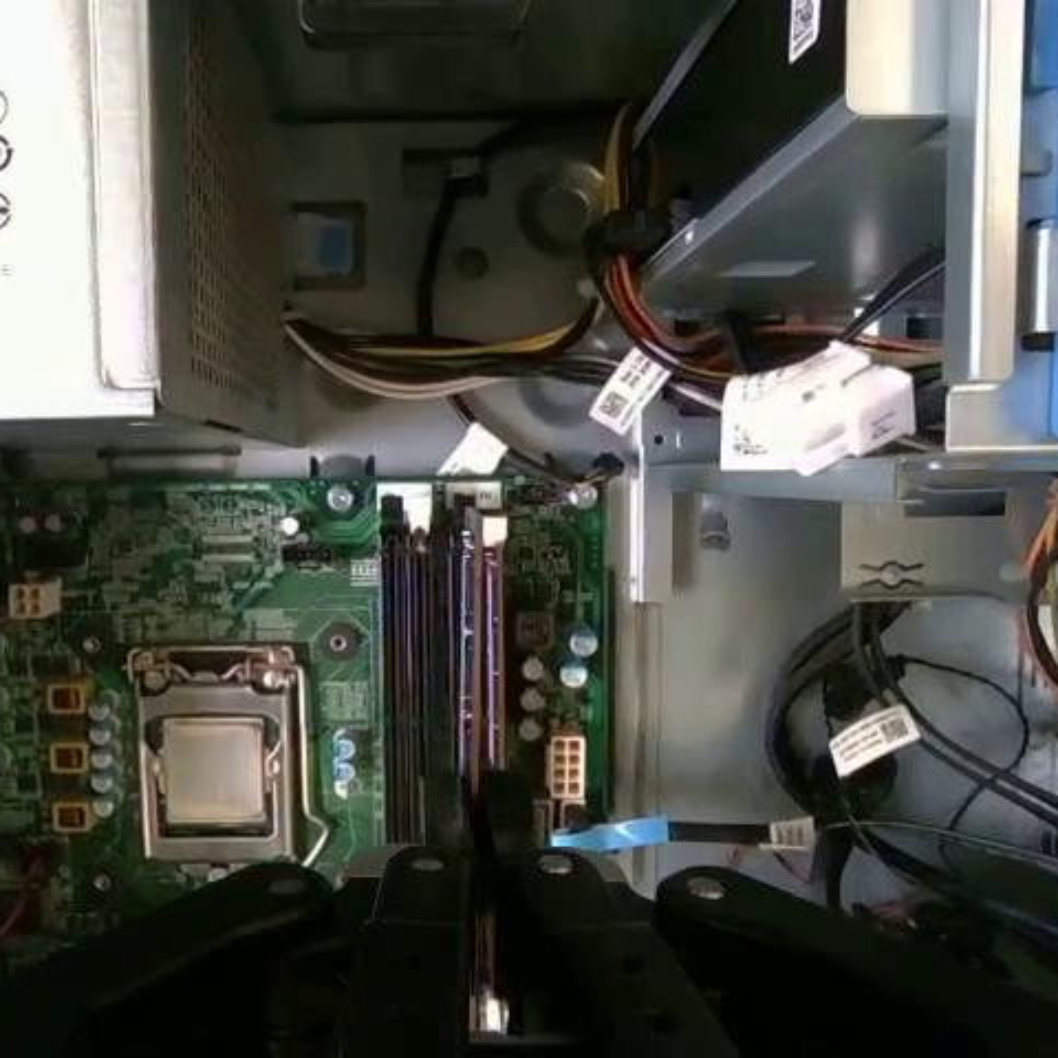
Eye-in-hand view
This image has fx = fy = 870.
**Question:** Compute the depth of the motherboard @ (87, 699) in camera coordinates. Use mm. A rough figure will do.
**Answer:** Roughly 262 millimeters from the viewpoint.

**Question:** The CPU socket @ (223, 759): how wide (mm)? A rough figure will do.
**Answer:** Close to 50 millimeters.

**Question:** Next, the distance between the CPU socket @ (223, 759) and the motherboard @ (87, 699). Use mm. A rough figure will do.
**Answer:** That's roughly 45 millimeters.

